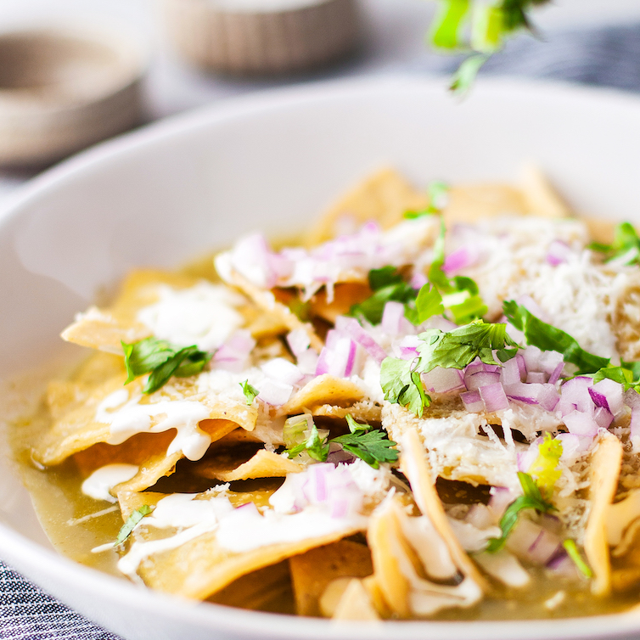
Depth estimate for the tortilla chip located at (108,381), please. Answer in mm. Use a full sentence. From where the picture was taken, the tortilla chip located at (108,381) is about 512mm away.
